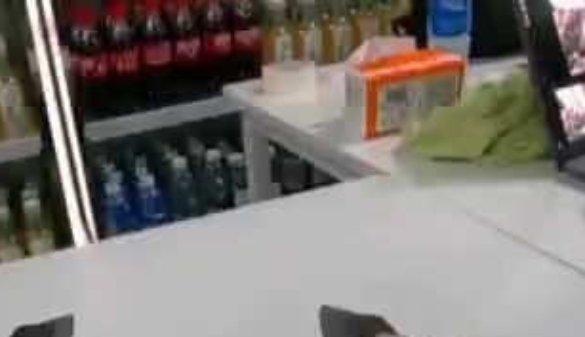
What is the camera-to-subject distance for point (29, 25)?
110.3 cm

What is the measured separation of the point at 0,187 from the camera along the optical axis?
1400 millimetres

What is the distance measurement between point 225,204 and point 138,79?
363 millimetres

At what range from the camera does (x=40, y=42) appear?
1106 millimetres

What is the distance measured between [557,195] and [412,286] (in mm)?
232

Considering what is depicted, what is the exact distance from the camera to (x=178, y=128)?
62.49 inches

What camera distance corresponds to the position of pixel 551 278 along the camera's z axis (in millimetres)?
525

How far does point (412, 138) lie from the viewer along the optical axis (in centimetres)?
80.0

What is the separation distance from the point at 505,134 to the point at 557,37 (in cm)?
11.5

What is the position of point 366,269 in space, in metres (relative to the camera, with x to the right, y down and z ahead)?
(0.061, 0.086, 0.554)

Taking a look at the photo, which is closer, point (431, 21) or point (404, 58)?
point (404, 58)

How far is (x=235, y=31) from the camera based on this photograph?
4.692 feet

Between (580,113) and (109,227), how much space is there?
96.7 cm

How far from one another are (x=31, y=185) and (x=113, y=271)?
94.7cm

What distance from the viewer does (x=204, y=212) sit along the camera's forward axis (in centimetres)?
149.3

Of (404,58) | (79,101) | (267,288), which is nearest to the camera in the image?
(267,288)

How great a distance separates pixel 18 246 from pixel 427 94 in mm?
922

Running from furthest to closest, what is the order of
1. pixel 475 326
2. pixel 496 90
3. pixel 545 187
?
pixel 496 90, pixel 545 187, pixel 475 326

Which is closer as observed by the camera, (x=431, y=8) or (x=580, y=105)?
(x=580, y=105)

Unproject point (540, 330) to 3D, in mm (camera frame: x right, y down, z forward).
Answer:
(167, 112, 462)

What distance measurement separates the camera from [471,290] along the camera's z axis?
51.4 cm

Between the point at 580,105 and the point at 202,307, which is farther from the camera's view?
the point at 580,105

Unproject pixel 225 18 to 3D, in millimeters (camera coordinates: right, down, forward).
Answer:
(-154, -335, 1419)
